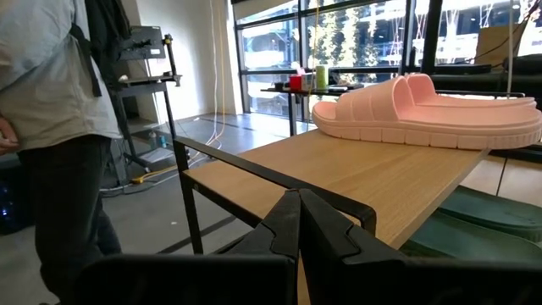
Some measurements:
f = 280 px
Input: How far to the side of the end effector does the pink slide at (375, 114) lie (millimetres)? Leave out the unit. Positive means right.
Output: 98
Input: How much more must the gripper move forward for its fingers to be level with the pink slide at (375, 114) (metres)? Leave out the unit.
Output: 0.193
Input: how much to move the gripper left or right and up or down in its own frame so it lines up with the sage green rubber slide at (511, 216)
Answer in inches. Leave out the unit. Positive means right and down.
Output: 11.9, 5.6
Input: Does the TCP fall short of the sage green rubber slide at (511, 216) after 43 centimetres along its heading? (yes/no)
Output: No.
